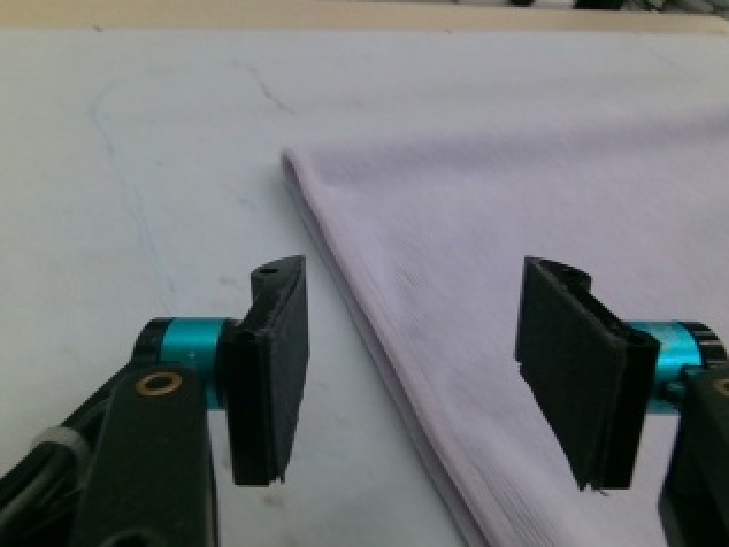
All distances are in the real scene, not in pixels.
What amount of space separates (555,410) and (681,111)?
1.098 ft

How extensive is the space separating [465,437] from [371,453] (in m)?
0.029

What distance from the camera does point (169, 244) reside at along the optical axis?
15.7 centimetres

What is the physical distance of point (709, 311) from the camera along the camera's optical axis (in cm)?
20.9

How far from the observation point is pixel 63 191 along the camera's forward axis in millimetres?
159

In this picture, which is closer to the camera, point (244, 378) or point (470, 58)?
point (244, 378)

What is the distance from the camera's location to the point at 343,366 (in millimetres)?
147

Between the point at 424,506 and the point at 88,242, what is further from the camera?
the point at 88,242

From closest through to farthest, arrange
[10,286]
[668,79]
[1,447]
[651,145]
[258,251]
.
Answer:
1. [1,447]
2. [10,286]
3. [258,251]
4. [651,145]
5. [668,79]

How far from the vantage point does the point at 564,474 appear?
0.144 metres

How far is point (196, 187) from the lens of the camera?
6.92 inches

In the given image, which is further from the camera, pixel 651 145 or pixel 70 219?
pixel 651 145

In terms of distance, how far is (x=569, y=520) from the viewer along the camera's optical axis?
0.445 ft

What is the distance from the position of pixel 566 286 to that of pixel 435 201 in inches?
4.81

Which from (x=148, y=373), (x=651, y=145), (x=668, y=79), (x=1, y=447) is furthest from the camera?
(x=668, y=79)

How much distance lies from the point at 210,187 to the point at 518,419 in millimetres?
129

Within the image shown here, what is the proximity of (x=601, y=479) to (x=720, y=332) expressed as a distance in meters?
0.170

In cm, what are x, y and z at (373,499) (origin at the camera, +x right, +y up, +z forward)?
(0.2, -5.7, 12.6)

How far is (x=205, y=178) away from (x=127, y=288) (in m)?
0.054

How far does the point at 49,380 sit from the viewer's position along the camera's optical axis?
4.84 inches

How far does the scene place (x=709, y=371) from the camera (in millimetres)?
71

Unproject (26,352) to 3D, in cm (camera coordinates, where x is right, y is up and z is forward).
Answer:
(-8.6, -2.0, 12.6)

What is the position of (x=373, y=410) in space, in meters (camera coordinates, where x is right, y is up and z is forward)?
(0.003, -0.039, 0.141)
